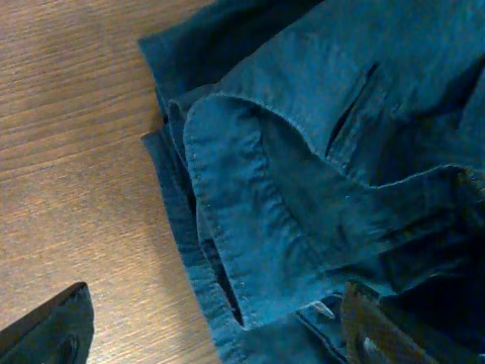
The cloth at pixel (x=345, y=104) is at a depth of 15.4 centimetres.
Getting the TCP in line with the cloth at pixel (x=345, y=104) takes 6.0 centimetres right and 3.7 centimetres up.
